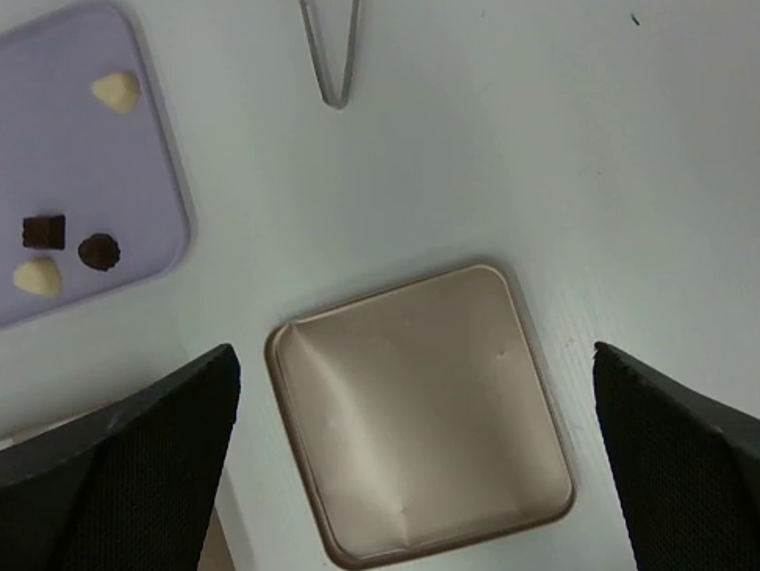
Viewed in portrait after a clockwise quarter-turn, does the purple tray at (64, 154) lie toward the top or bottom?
top
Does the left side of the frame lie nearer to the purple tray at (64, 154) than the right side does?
yes
